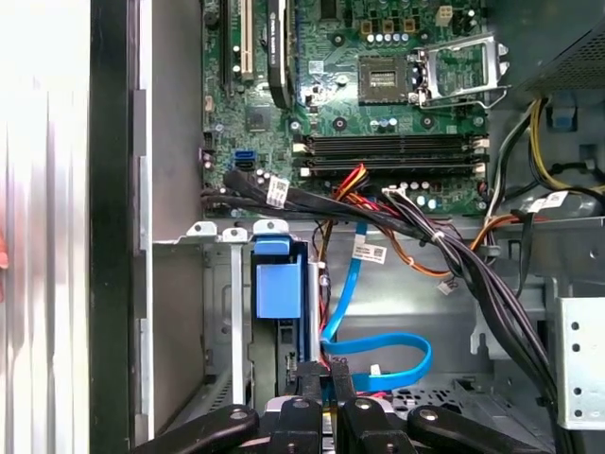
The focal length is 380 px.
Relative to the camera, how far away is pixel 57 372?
348 mm

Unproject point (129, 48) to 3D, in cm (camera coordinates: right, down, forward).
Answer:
(-8.0, -8.4, 17.2)

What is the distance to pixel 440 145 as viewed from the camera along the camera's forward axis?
1.029ft

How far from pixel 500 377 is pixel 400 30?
305mm

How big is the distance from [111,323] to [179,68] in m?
0.195

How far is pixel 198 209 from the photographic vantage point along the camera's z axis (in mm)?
316

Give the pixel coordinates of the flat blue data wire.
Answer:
(380,341)

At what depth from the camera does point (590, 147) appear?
0.323 m

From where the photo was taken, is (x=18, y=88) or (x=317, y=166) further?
(x=18, y=88)

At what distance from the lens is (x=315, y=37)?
1.072ft

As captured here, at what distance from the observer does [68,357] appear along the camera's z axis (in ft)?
1.139

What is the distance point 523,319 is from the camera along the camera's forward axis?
0.722 ft

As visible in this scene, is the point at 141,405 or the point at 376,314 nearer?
the point at 141,405

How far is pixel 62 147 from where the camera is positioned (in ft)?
1.159

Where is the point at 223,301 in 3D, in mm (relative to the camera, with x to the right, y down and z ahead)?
(-69, 63, 337)

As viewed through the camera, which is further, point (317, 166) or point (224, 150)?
point (224, 150)

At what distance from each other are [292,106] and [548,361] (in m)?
0.254

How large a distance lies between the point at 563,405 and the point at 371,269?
0.180 metres
